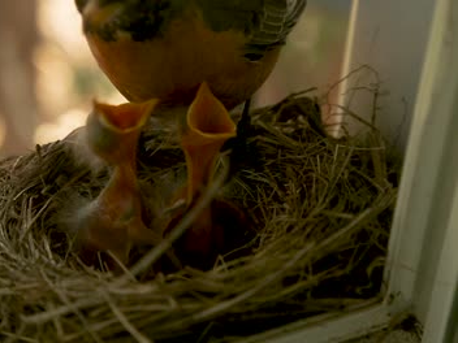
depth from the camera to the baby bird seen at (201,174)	518 mm
